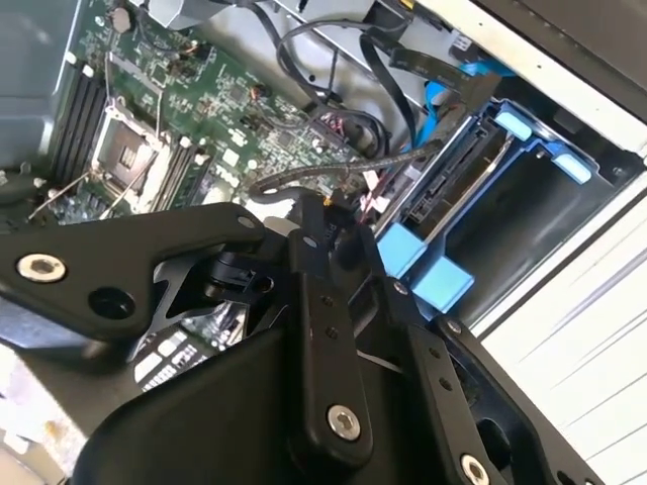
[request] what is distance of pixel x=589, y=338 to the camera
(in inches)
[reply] 13.6 inches
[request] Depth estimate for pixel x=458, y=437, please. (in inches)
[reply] 2.8 inches
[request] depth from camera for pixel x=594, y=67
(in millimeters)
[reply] 149 millimeters
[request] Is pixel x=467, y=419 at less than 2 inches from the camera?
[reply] No
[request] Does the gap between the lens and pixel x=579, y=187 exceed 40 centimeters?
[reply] No
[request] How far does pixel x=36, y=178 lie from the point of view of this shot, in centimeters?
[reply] 43.8 centimeters
